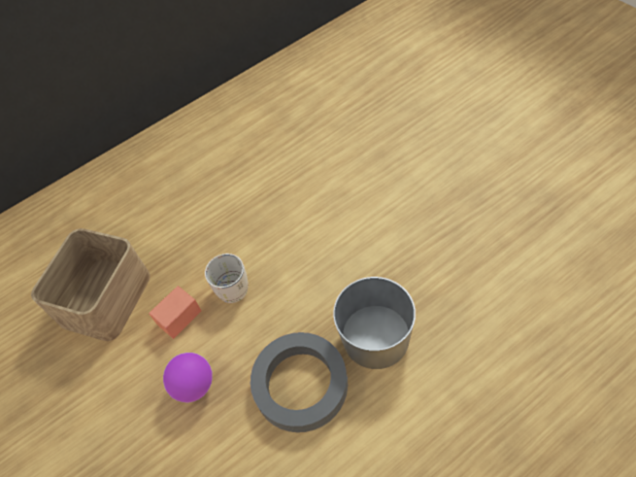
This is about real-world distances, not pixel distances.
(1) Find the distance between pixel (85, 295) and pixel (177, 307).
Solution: 6.0 inches.
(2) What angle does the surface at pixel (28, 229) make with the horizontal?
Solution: 0°.
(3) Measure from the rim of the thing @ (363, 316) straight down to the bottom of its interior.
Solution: 2.4 inches.
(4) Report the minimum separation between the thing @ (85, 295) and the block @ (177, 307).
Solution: 1.6 inches.
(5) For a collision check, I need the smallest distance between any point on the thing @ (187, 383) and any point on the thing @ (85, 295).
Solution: 4.1 inches.
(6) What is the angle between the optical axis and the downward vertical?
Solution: 35°.
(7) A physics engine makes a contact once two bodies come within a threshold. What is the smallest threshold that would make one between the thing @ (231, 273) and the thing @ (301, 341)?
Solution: 3.3 inches.
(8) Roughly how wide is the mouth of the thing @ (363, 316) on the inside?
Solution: 3.5 inches.
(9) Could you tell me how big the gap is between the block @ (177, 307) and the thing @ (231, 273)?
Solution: 1.0 inches.
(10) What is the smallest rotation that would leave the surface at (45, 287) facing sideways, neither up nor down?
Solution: 0°.
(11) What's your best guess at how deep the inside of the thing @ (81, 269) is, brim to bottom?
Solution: 2.9 inches.
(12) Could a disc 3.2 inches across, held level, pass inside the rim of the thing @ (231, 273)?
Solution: No.
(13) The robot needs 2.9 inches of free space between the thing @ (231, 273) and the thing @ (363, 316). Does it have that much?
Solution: Yes.
